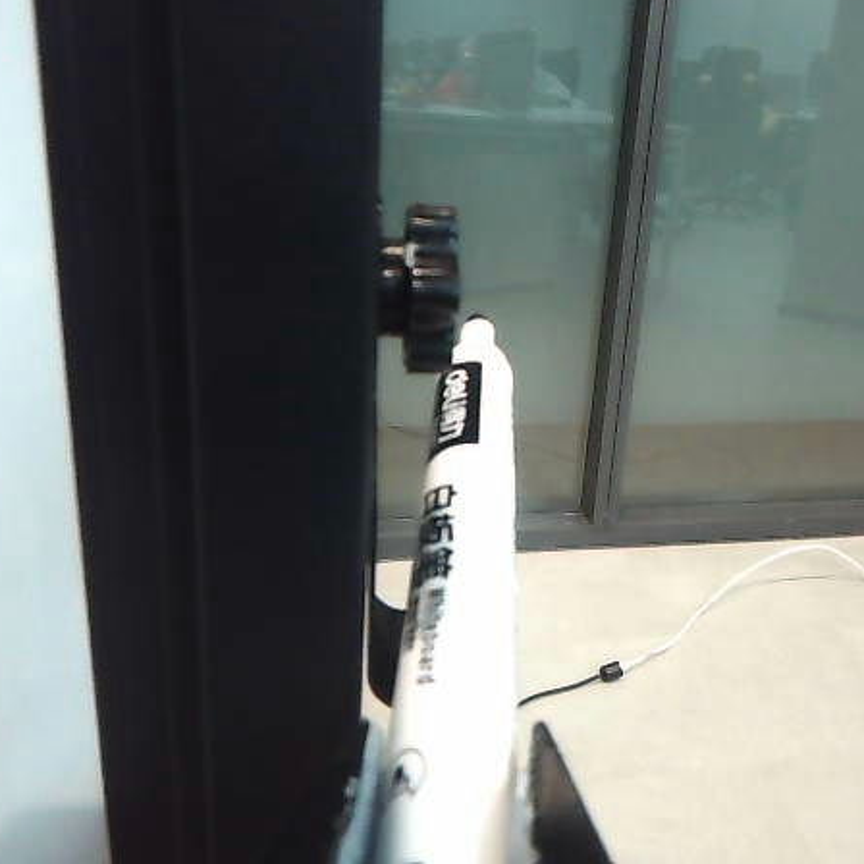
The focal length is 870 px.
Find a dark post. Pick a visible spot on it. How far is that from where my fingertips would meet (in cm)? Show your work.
Where the fingertips would meet: at (455, 739), depth ≈ 9.6 cm
Dark post: at (218, 402), depth ≈ 10.2 cm
Ahead = object depth - fingertip depth = 10.2 - 9.6 = 0.6 cm
Right of the fingertips ≈ -2.8 cm
Down from the fingertips ≈ -3.7 cm
Straight-line distance = √(ahead² + right² + down²) = √(0.6² + (-2.8)² + (-3.7)²) = 4.7 cm
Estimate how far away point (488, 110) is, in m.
1.469
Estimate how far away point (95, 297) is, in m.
0.099
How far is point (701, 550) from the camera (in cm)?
190.0
